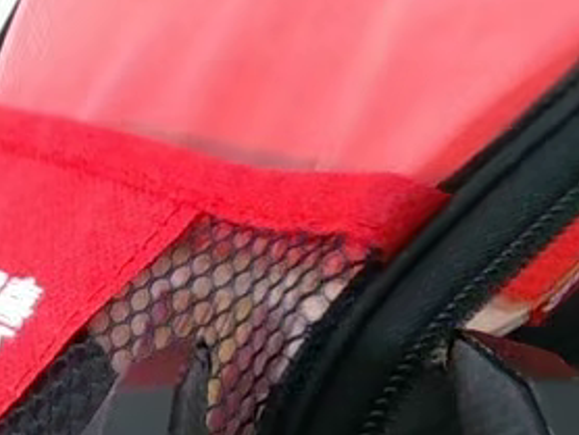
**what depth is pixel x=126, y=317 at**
11.6 centimetres

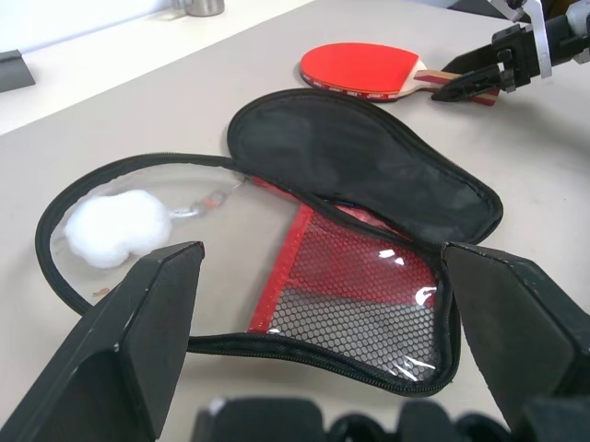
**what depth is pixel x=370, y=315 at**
22.5 centimetres

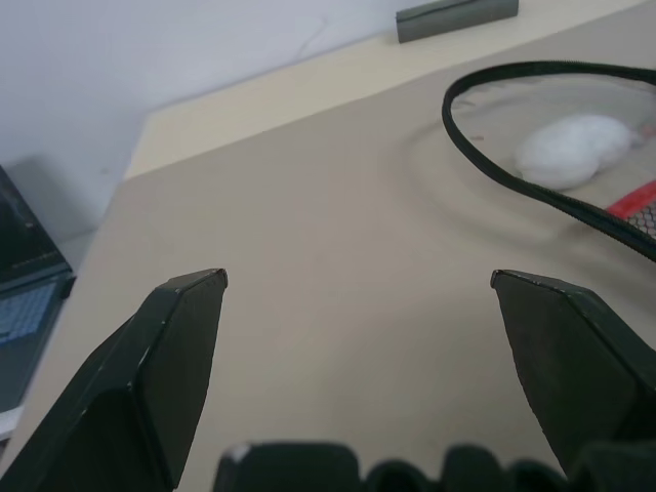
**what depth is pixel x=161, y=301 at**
7.2 centimetres

